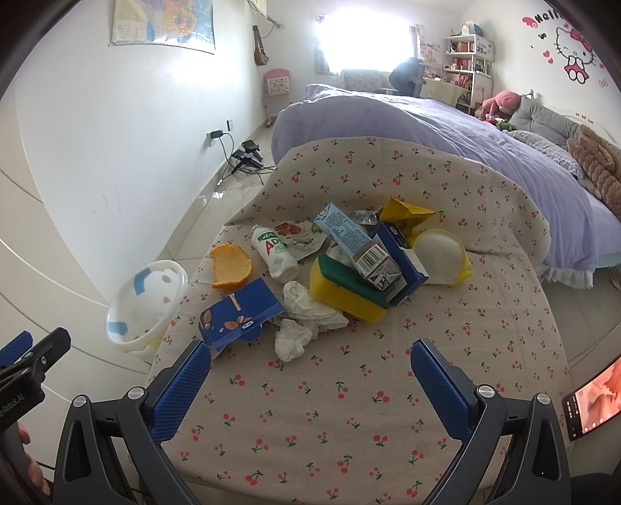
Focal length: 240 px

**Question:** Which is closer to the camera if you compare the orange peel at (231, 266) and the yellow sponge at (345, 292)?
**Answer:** I'd say the yellow sponge.

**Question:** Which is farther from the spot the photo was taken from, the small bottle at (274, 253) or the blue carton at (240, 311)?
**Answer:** The small bottle is more distant.

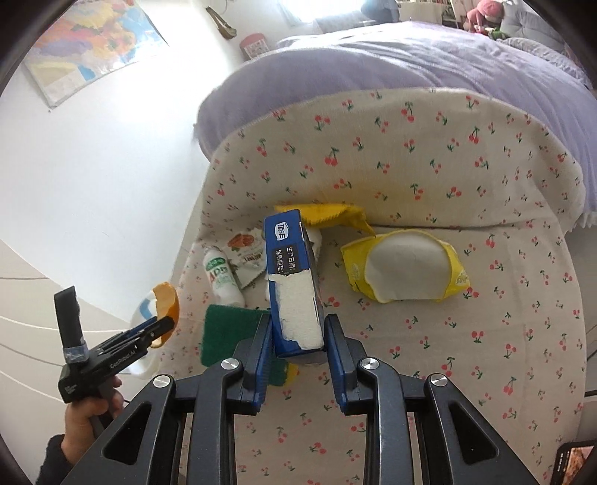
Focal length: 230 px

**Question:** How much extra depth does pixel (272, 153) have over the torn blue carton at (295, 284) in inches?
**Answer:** 4.1 in.

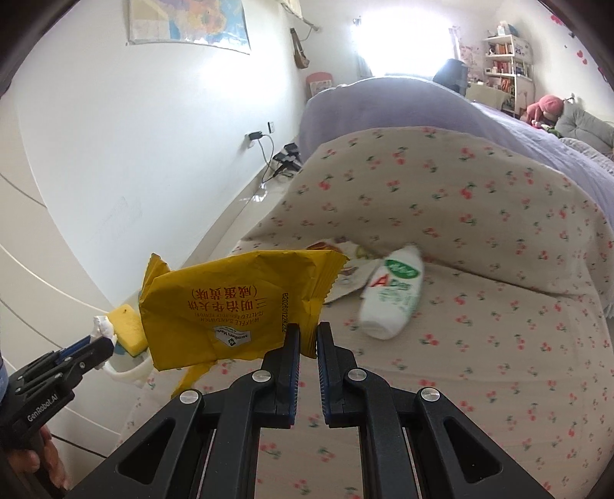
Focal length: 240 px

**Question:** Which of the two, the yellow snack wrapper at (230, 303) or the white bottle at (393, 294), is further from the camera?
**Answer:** The white bottle, it's more distant.

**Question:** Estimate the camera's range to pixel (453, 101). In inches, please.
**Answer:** It's 7.1 in away.

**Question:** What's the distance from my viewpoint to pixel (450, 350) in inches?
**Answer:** Looks like 7.3 in.

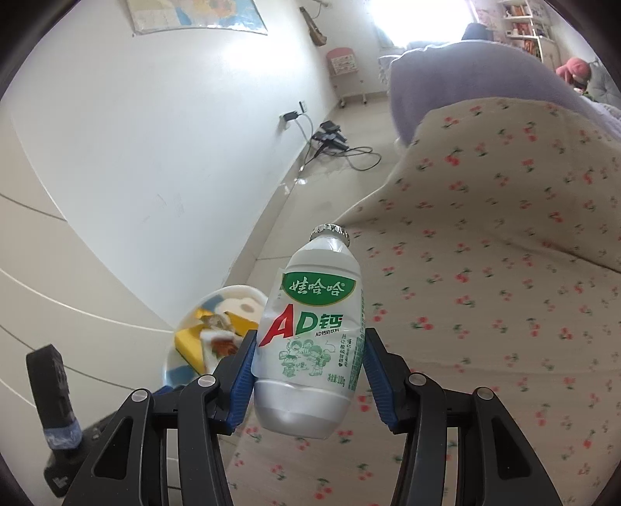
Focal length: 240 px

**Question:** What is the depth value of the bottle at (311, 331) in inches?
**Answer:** 4.0 in.

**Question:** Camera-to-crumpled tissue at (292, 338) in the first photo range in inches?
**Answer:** About 9.9 in from the camera.

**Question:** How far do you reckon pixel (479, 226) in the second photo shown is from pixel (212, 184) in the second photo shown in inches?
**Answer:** Best guess: 13.3 in.

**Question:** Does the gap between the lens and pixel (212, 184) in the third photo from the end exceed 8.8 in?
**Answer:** Yes

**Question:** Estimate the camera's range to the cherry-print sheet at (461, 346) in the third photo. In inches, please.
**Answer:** Around 7.3 in.

